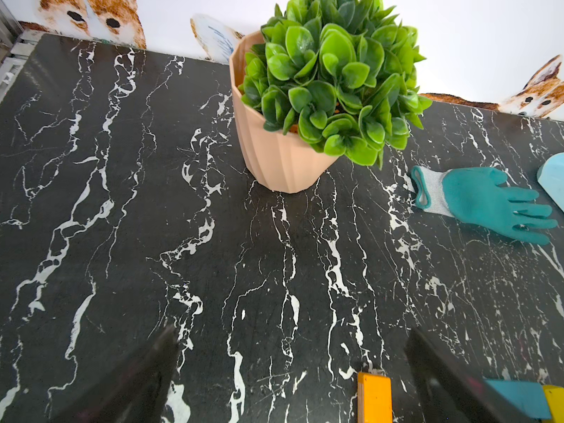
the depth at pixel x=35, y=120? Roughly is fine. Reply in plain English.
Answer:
29 cm.
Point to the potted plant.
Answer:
x=311, y=110
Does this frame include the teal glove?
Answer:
Yes
